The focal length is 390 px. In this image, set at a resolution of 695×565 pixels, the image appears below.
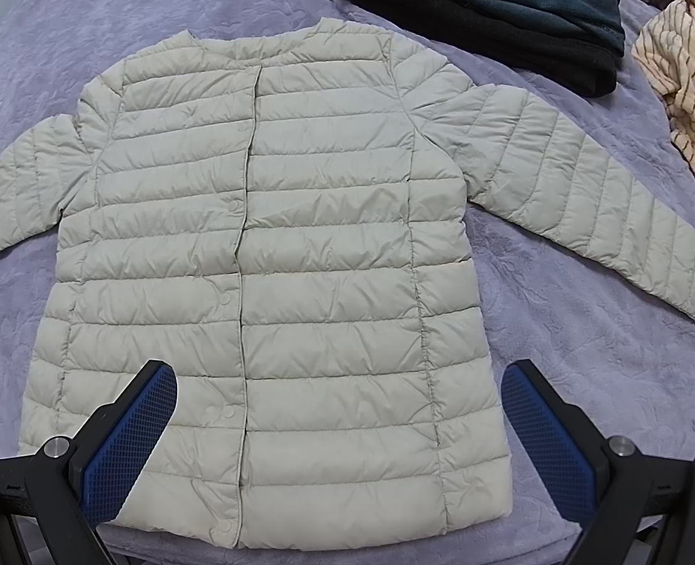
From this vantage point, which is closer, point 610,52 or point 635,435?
point 635,435

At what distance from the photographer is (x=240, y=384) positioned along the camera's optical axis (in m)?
0.281

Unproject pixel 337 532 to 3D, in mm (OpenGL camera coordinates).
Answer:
(-6, -179, -232)

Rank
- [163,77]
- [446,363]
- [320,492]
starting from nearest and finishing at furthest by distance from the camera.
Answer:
1. [320,492]
2. [446,363]
3. [163,77]

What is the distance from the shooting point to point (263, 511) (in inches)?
9.16

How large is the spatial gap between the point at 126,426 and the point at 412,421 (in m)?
0.231

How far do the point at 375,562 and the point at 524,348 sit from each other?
222mm

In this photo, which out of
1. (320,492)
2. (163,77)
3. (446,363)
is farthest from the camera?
(163,77)

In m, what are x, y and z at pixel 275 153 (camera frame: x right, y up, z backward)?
(-0.069, 0.123, -0.348)

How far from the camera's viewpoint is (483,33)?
410 mm

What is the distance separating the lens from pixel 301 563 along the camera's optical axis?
251 millimetres

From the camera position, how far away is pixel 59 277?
0.308m

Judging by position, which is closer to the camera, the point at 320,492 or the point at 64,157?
the point at 320,492

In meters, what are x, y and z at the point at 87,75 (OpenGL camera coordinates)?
(-0.391, 0.303, -0.418)

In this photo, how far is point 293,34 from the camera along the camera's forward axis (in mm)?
393

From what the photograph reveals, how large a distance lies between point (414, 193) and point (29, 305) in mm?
419

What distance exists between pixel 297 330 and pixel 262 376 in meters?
0.045

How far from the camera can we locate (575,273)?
335 millimetres

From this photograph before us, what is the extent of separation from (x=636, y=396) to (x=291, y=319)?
349mm

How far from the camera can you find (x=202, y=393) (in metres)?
0.277

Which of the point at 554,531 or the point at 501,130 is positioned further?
the point at 501,130

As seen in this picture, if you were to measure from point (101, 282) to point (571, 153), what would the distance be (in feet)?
1.609

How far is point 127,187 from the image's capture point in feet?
1.086
